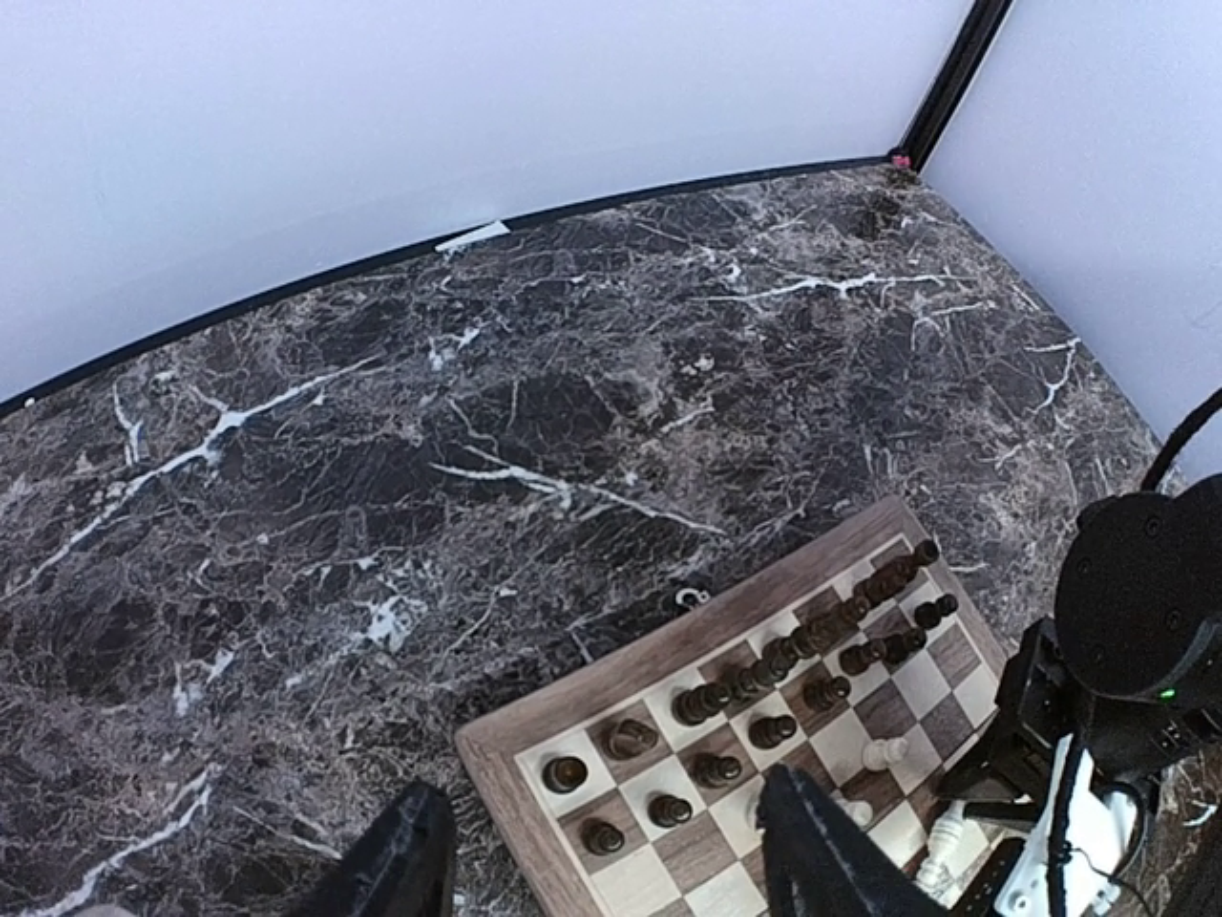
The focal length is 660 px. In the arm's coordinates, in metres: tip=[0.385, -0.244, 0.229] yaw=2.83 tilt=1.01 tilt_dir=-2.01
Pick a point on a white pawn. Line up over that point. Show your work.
White pawn: at (884, 753)
Spot straight below the gripper: (523, 831)
Offset right in the image ≈ 0.170 m
Offset up in the image ≈ 0.026 m
Image right, in the arm's axes = (cos(yaw), sin(yaw)) = (cos(2.83), sin(2.83)) = (-0.952, 0.307)
Image up, in the arm's axes = (-sin(yaw), cos(yaw)) = (-0.307, -0.952)
Move = offset right * image right + offset up * image up = 0.170 * (-0.952, 0.307) + 0.026 * (-0.307, -0.952) = (-0.170, 0.027) m
Target = tip + move = (0.385, -0.244) + (-0.170, 0.027) = (0.215, -0.217) m
Length of the move = sqrt((-0.170)^2 + 0.027^2) = 0.172 m
Already lined up (within 0.02 m)? 0.172 >= 0.02, so no
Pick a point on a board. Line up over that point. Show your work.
Board: at (697, 868)
Spot straight below the gripper: (523, 831)
Offset right in the image ≈ 0.076 m
Offset up in the image ≈ -0.018 m
Image right, in the arm's axes = (cos(yaw), sin(yaw)) = (cos(2.83), sin(2.83)) = (-0.952, 0.307)
Image up, in the arm's axes = (-sin(yaw), cos(yaw)) = (-0.307, -0.952)
Move = offset right * image right + offset up * image up = 0.076 * (-0.952, 0.307) + (-0.018) * (-0.307, -0.952) = (-0.067, 0.040) m
Target = tip + move = (0.385, -0.244) + (-0.067, 0.040) = (0.318, -0.204) m
Length of the move = sqrt((-0.067)^2 + 0.040^2) = 0.078 m
Already lined up (within 0.02 m)? 0.078 >= 0.02, so no
